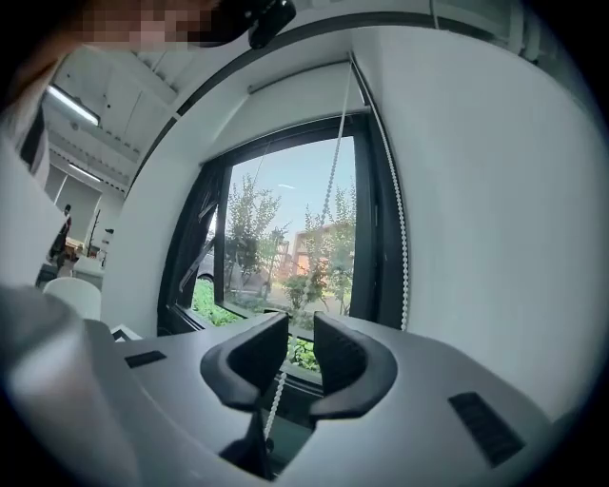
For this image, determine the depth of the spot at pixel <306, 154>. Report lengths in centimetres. 53.4 cm.
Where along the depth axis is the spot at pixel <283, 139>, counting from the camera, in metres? 0.528 m.
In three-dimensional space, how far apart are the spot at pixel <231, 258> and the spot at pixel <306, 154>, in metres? 0.576 m.
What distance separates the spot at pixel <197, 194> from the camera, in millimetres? 563 mm.
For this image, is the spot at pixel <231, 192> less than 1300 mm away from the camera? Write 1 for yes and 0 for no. 1
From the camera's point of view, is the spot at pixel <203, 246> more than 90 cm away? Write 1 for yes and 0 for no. 0
